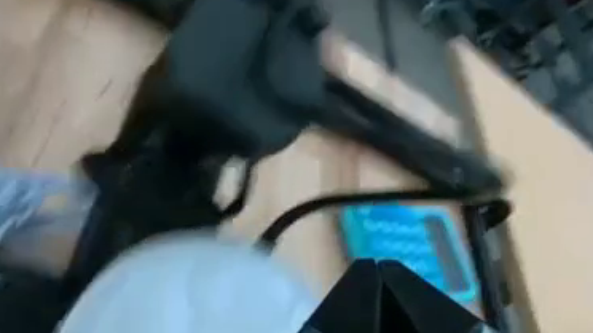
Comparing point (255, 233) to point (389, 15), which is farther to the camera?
point (389, 15)

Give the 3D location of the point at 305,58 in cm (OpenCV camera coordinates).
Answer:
(0.4, -4.6, 22.1)

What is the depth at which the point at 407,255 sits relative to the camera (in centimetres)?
47.1

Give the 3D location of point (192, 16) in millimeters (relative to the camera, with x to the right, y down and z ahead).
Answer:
(-39, -57, 201)

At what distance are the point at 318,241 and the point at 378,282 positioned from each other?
0.36 metres

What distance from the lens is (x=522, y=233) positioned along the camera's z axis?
0.68 metres

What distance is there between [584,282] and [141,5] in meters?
0.69

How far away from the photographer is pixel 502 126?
84.2cm

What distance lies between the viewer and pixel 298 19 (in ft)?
0.72

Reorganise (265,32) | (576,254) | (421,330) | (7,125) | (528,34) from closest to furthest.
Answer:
(421,330) < (265,32) < (7,125) < (576,254) < (528,34)

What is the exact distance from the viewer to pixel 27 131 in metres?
0.34

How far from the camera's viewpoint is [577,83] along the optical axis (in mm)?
3034

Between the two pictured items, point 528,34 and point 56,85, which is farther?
point 528,34

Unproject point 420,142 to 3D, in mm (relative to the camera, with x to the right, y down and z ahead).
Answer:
(152, -29, 628)

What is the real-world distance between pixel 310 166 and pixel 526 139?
55.6cm

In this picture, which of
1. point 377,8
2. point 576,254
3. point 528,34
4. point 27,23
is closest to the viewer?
point 27,23

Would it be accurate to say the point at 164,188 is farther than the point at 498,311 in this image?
No

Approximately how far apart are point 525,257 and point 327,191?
320mm

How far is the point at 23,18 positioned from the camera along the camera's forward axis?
0.39m

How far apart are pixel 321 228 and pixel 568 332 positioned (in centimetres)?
38.3

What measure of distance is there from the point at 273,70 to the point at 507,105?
0.82m

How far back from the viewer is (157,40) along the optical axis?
462mm

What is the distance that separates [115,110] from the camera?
0.39m
